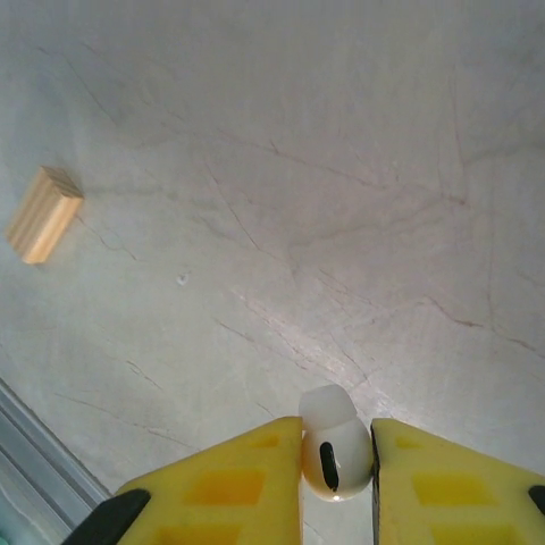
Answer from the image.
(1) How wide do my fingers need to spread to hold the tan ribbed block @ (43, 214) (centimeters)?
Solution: 3.1 cm.
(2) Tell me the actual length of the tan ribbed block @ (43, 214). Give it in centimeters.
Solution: 6.2 cm.
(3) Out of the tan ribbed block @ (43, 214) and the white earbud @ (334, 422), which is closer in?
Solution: The white earbud.
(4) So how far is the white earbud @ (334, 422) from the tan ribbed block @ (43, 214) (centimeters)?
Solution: 27.1 cm.
